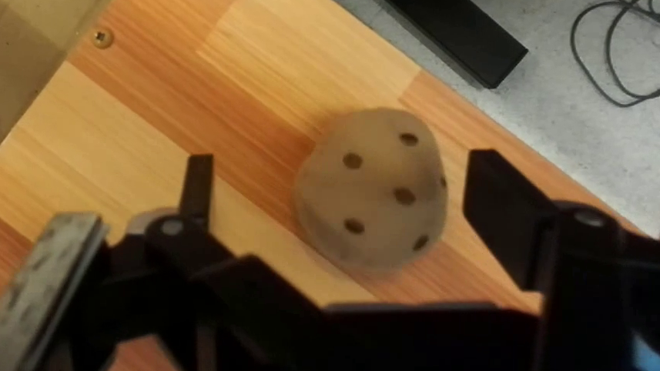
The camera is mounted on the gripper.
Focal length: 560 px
How far is the brown plushie at (377, 184) from where the picture was taken?

19.8 centimetres.

I'm about to grab the brown plushie at (377, 184). How wide is it?

5.5 centimetres.

